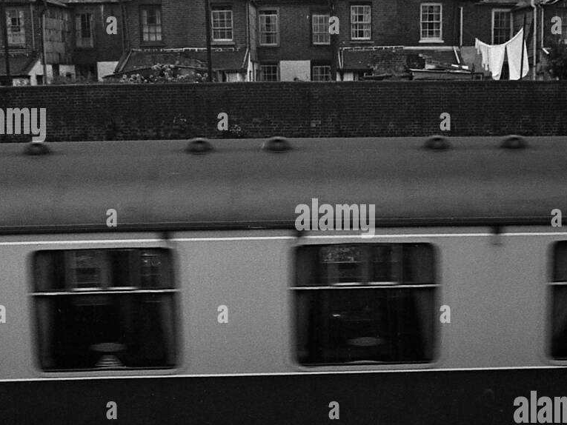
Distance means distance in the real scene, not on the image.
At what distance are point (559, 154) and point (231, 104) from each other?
20264 mm

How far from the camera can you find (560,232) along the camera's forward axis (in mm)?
5598

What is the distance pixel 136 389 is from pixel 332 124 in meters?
20.6

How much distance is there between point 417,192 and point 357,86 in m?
20.6

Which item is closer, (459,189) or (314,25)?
(459,189)

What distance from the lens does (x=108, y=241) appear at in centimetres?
566

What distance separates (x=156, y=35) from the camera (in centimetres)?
3954

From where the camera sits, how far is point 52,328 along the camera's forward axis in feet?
18.9

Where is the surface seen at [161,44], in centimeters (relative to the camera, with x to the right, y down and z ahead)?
(-569, -783, 3937)

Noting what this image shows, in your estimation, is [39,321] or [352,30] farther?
[352,30]

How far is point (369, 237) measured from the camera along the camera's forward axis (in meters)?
5.61

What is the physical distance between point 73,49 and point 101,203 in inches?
1486

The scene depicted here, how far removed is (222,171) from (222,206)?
33 centimetres

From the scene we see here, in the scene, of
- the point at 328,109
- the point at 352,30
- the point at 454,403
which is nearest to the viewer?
the point at 454,403

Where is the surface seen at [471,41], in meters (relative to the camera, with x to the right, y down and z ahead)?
(9.04, -8.23, 39.44)

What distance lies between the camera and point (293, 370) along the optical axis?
5717 mm

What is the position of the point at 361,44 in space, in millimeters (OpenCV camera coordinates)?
(3692, -7959, 39168)

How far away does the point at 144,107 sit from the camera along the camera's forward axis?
25600mm

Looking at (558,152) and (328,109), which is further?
(328,109)

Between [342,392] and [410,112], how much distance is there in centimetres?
2090

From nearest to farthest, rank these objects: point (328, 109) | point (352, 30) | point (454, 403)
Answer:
point (454, 403) < point (328, 109) < point (352, 30)

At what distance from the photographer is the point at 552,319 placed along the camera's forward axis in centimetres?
566

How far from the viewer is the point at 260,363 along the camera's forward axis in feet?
18.7
